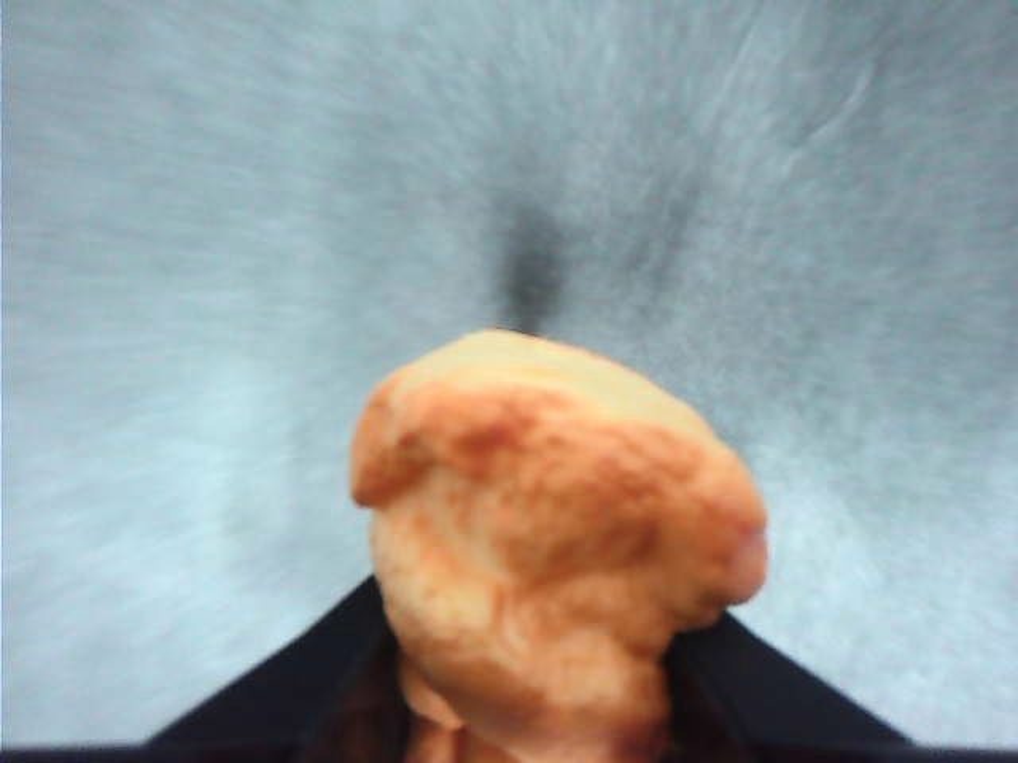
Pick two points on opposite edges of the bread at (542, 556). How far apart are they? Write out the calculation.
True span ~ 4.6 cm
Edge pixels: (372, 543), (763, 574)
Span in the image = sqrt((763 - 372)**2 + (574 - 543)**2) = 392 px
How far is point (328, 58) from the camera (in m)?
0.148
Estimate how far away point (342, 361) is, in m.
0.164
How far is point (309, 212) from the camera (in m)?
0.156
